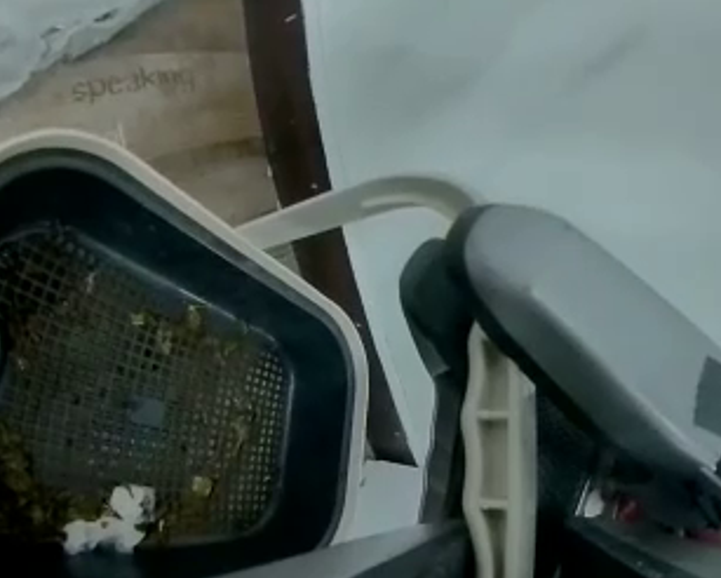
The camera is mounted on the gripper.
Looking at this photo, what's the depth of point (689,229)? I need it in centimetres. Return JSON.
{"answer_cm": 21.0}

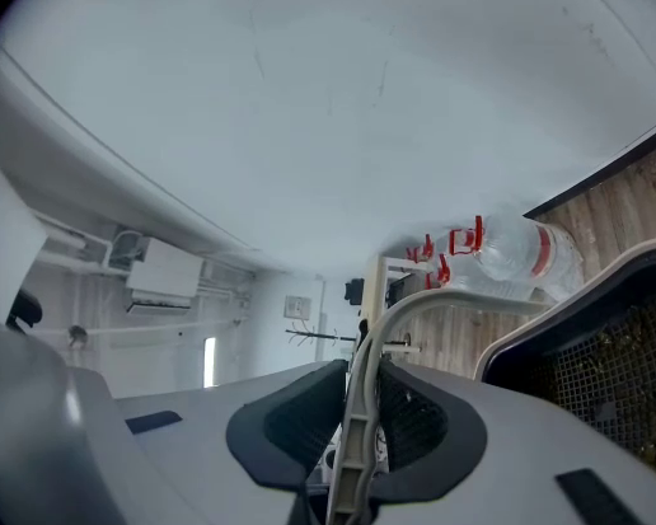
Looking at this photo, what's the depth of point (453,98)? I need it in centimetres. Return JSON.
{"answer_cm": 31.1}

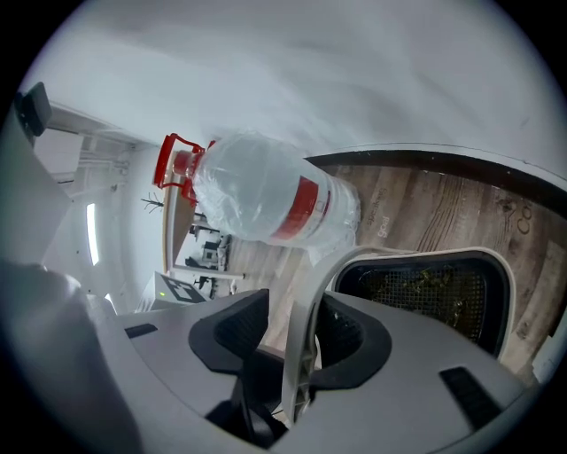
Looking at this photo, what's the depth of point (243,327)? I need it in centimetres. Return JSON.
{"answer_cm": 7.3}

